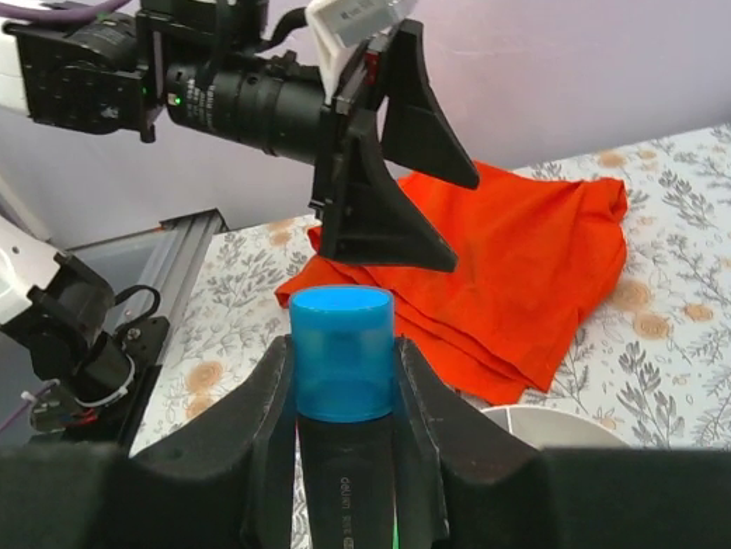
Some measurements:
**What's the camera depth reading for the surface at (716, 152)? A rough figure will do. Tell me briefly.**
604 millimeters from the camera.

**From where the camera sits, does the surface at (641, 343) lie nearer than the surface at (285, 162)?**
Yes

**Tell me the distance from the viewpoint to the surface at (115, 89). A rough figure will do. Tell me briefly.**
Maybe 319 millimeters.

